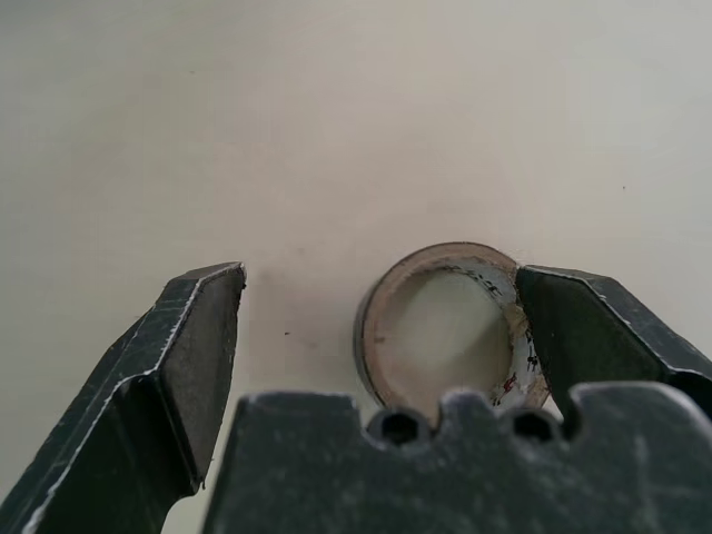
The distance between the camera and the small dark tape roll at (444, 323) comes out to 12.2 centimetres.
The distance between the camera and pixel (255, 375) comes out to 10.9 centimetres.
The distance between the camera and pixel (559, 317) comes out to 8.5 centimetres.
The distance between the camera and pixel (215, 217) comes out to 11.5 centimetres.
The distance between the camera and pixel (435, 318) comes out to 12.2 centimetres.
